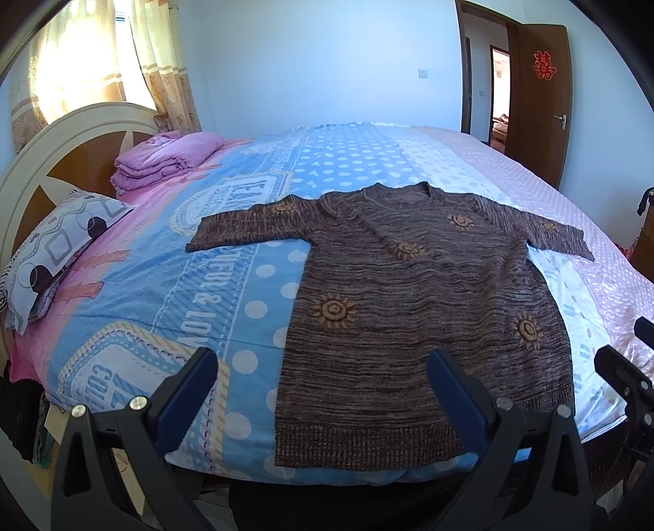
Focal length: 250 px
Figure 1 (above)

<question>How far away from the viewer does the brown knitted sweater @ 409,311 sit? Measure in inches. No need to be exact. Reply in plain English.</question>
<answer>From the look of it, the brown knitted sweater @ 409,311 is 11 in from the camera.</answer>
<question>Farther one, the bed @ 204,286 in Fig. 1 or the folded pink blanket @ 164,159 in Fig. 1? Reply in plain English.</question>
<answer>Seen from the camera, of the bed @ 204,286 in Fig. 1 and the folded pink blanket @ 164,159 in Fig. 1 the further one is the folded pink blanket.</answer>
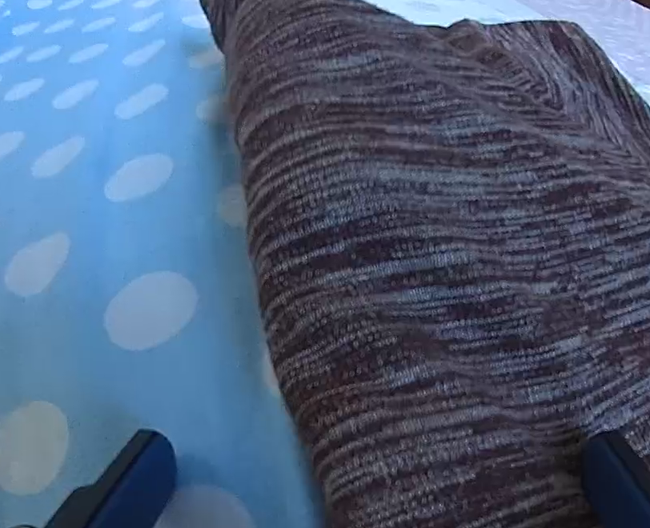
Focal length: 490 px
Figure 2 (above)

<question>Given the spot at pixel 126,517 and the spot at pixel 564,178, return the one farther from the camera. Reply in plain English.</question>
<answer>Comparing the spot at pixel 564,178 and the spot at pixel 126,517, the more distant object is the spot at pixel 564,178.</answer>
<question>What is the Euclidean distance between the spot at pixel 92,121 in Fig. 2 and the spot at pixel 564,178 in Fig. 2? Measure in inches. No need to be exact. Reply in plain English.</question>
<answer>Between the spot at pixel 92,121 in Fig. 2 and the spot at pixel 564,178 in Fig. 2, the distance is 9 in.</answer>
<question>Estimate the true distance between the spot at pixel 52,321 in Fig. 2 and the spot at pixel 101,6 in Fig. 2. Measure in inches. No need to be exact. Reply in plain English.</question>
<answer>A string stretched from the spot at pixel 52,321 in Fig. 2 to the spot at pixel 101,6 in Fig. 2 would measure 15 in.</answer>
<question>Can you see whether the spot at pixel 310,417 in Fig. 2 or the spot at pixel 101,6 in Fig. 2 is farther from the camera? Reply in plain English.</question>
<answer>Comparing the spot at pixel 101,6 in Fig. 2 and the spot at pixel 310,417 in Fig. 2, the more distant object is the spot at pixel 101,6 in Fig. 2.</answer>
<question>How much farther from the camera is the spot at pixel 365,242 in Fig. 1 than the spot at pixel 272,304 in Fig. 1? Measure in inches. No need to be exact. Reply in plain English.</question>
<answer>With the spot at pixel 272,304 in Fig. 1 set to zero depth, the spot at pixel 365,242 in Fig. 1 sits at 3 in.</answer>
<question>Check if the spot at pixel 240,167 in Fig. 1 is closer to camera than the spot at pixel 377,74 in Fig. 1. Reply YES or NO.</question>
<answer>YES.</answer>
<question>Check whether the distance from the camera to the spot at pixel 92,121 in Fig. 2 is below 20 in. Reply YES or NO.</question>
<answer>YES.</answer>
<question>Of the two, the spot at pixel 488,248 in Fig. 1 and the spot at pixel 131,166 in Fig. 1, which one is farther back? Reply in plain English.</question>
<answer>In terms of distance to the camera, between the spot at pixel 488,248 in Fig. 1 and the spot at pixel 131,166 in Fig. 1 the larger belongs to the spot at pixel 131,166 in Fig. 1.</answer>
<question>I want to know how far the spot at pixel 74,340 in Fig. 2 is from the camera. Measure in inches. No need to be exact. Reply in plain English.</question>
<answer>The distance from the camera to the spot at pixel 74,340 in Fig. 2 is 5 in.</answer>
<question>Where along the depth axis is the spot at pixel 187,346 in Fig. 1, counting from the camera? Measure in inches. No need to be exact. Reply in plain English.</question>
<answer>From where the picture was taken, the spot at pixel 187,346 in Fig. 1 is about 10 in away.</answer>
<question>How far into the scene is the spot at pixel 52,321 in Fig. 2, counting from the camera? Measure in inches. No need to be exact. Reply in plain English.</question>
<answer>Measured from the camera, the spot at pixel 52,321 in Fig. 2 is 5 in away.</answer>
